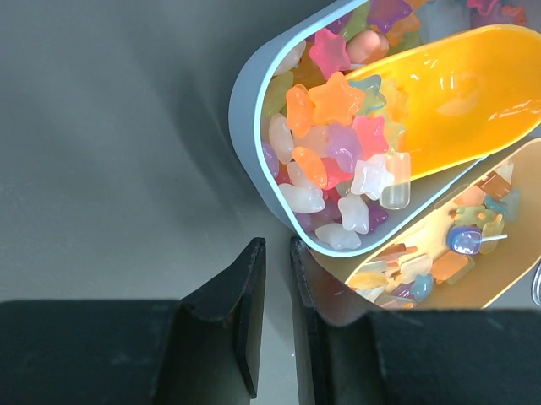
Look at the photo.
Q: Quick check: how far is the candies at (338, 126) from the grey-blue tub at (246, 110)? A rough figure will do.
A: Around 4 centimetres
Q: Please identify which of point (409, 172) and the grey-blue tub at (246, 110) is nearest the camera.
A: The grey-blue tub at (246, 110)
Q: i need the depth for point (471, 40)
A rough figure will do.
A: Around 15 centimetres
Q: Say the depth of the tan tub at (517, 190). A rough figure will do.
A: Around 24 centimetres
Q: Quick one: depth of point (480, 34)? A rough figure will do.
A: Around 14 centimetres
Q: How far from point (153, 234) is point (469, 91)? A rough figure will do.
A: Around 17 centimetres
Q: Does point (469, 91) lie farther from the camera than point (55, 197)?
A: Yes
